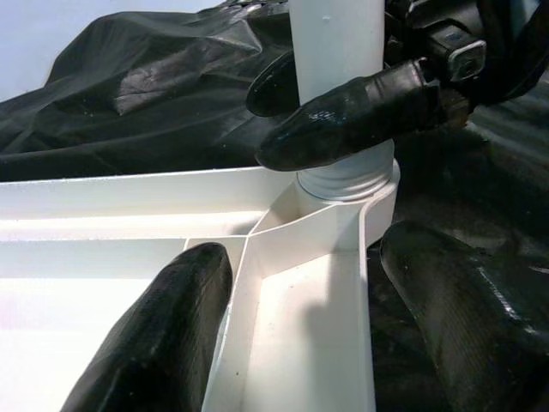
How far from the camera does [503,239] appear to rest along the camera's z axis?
17.6 centimetres

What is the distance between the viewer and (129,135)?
276 mm

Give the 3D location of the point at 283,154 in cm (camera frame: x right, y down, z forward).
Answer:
(0.2, -2.2, 14.4)

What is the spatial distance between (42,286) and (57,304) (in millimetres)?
18

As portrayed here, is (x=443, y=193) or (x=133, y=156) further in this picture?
(x=133, y=156)

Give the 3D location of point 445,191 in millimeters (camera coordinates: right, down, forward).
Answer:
(95, -10, 200)

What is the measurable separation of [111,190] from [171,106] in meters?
0.122

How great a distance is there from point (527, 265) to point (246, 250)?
0.430 ft

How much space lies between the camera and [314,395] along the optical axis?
4.98 inches

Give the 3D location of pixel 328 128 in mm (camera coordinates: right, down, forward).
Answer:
(18, -29, 127)

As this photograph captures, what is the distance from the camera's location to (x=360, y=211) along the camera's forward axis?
0.152 metres

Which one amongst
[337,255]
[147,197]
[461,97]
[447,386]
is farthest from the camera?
[147,197]

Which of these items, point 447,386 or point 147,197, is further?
point 147,197

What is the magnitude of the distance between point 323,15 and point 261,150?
2.27 inches

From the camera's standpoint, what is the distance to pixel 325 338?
140 mm

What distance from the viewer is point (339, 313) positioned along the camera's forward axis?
145 mm

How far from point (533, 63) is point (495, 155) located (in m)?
0.100

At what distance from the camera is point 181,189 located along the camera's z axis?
198mm

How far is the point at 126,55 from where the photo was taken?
37.6 cm

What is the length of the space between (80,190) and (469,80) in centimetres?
20.7

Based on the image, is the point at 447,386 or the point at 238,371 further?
the point at 238,371

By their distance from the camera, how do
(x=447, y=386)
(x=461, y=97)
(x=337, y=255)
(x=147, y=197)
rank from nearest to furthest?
(x=447, y=386), (x=461, y=97), (x=337, y=255), (x=147, y=197)

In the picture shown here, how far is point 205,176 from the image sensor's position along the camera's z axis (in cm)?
19.1
